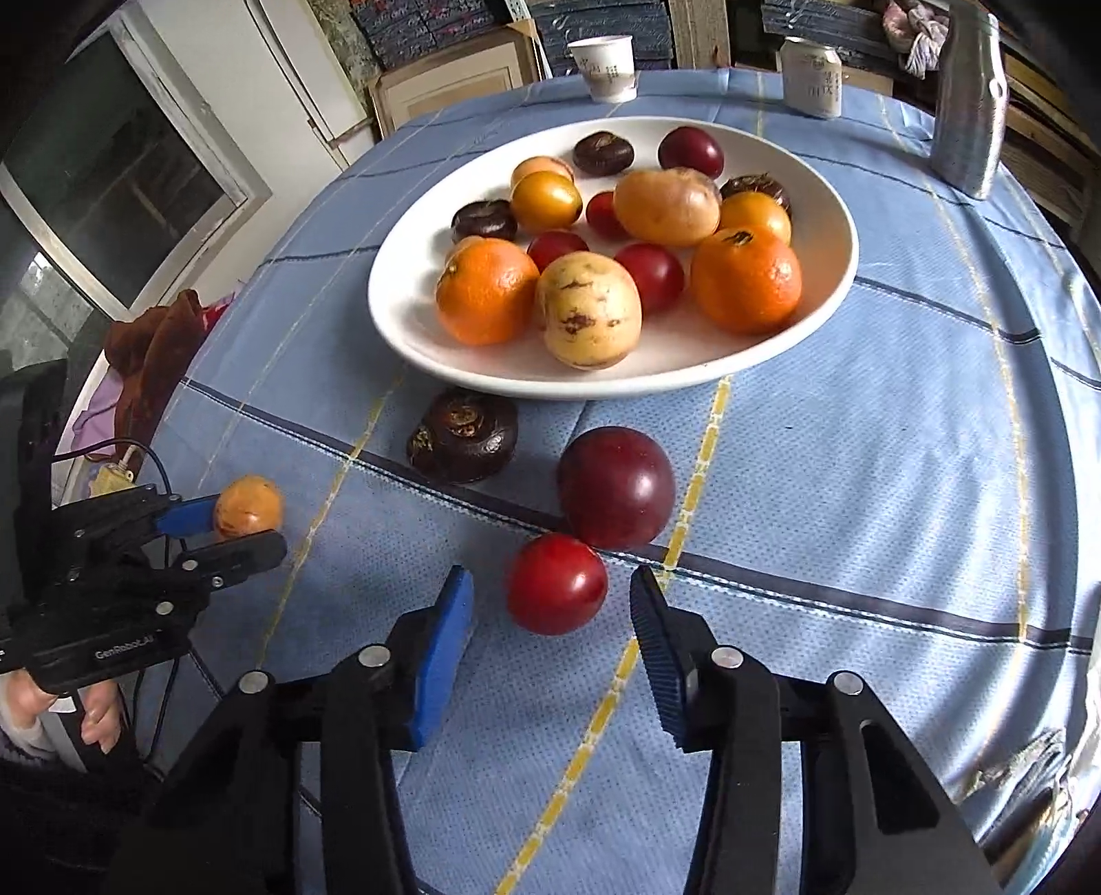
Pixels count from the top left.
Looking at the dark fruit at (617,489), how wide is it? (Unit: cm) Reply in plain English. I'd estimate 3.6 cm.
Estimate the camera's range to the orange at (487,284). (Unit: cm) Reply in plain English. Somewhere near 15.2 cm.
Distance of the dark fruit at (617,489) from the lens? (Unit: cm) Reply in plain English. Looks like 12.0 cm.
